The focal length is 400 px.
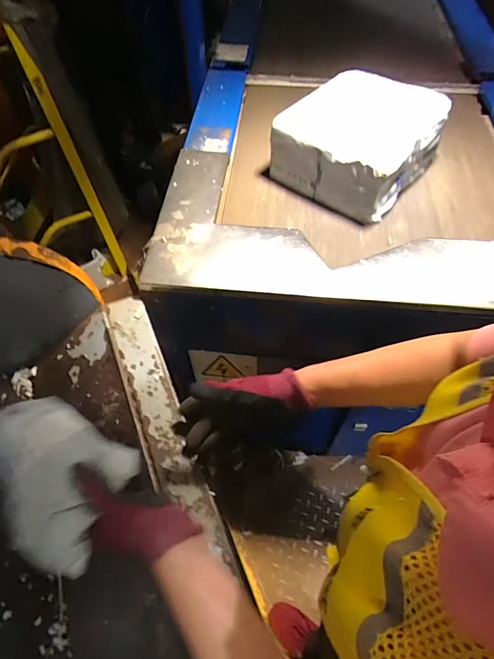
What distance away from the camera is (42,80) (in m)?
1.131

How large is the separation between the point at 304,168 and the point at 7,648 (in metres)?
0.880

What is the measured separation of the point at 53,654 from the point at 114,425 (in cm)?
28.6

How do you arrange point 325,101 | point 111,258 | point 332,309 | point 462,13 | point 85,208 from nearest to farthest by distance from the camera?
point 332,309 < point 325,101 < point 462,13 < point 85,208 < point 111,258

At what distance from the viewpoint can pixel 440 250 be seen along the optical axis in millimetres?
705

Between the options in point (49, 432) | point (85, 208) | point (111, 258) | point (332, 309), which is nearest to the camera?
point (49, 432)

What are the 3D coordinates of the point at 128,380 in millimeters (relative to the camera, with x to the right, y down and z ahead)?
(-179, 77, 605)

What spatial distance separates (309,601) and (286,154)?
1.165m

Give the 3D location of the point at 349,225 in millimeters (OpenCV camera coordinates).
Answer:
(201, -205, 789)

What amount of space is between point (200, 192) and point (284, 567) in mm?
1081

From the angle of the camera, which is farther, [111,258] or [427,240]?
[111,258]

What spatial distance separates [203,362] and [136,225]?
3.841 feet

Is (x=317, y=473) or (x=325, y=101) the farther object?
(x=317, y=473)

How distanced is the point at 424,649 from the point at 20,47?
1.446 meters

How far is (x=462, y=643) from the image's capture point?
7.79 inches

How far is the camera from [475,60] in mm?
1100

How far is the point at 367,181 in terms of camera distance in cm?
73.9

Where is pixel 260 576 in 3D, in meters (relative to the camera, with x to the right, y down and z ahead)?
(0.039, 0.728, 1.182)

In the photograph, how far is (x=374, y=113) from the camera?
33.43 inches

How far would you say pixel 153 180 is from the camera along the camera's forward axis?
193.9cm

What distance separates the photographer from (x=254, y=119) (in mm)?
1090

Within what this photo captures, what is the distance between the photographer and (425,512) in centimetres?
28.1

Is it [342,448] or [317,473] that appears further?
[317,473]
